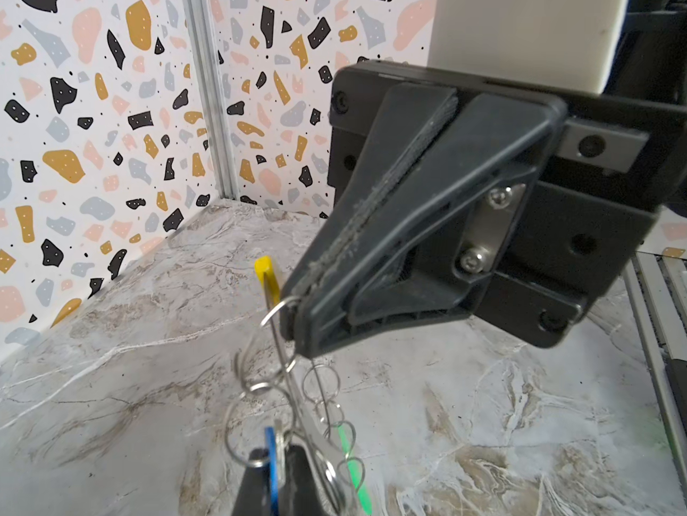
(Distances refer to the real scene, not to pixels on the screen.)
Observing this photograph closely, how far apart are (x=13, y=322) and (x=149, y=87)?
42.2 cm

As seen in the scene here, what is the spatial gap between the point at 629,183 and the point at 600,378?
417mm

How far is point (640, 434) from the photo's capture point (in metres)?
0.41

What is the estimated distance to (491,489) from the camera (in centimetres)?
34.8

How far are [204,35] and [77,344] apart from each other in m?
0.57

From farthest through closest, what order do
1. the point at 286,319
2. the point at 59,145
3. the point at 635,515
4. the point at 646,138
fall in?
the point at 59,145, the point at 635,515, the point at 646,138, the point at 286,319

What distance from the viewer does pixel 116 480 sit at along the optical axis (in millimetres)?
310

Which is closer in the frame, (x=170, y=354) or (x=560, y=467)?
(x=560, y=467)

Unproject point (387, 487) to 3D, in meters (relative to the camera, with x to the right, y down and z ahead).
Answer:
(0.037, 0.198, 0.338)

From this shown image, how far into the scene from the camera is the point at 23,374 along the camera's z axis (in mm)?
392

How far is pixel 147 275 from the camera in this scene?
1.833 feet

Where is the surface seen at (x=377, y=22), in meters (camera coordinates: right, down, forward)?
(0.045, -0.340, 0.585)

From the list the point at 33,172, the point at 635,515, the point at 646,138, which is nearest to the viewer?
the point at 646,138

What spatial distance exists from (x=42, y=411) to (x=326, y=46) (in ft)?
2.15

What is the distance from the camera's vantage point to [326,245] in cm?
8.2

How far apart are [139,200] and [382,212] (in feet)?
2.15

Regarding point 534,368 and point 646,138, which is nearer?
point 646,138

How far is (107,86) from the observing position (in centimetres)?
51.0

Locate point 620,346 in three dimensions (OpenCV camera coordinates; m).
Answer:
(0.317, 0.099, 0.494)

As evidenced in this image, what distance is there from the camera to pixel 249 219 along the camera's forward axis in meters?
0.71

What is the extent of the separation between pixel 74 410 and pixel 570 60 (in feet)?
1.64

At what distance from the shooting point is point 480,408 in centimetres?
41.2
